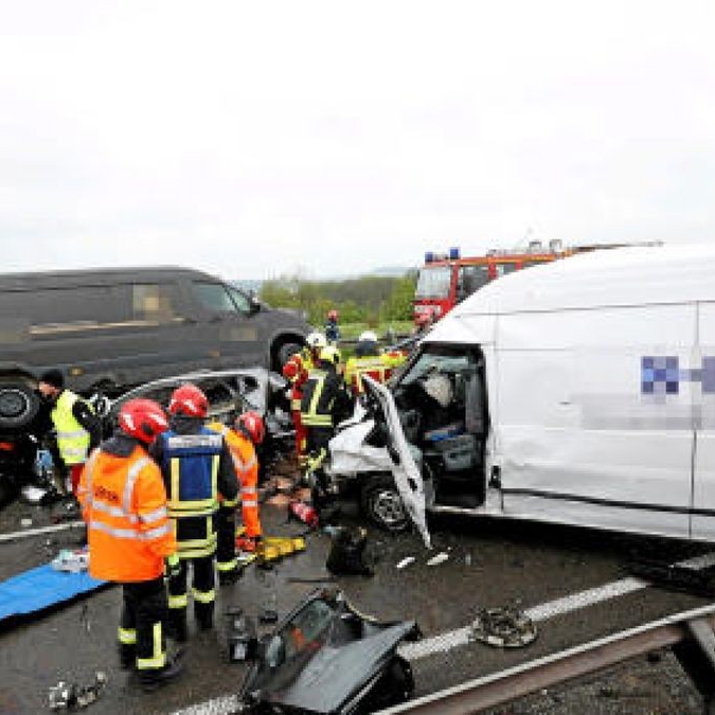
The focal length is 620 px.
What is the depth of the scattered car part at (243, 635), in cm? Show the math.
Opposite edges: (240, 608), (240, 663)
Actual size ≈ 33.9 cm
Apparent size = 663 − 608 = 55 px
Distance from the camera = focal length × actual size / apparent size = 620 × 33.9 / 55 = 382.1 cm
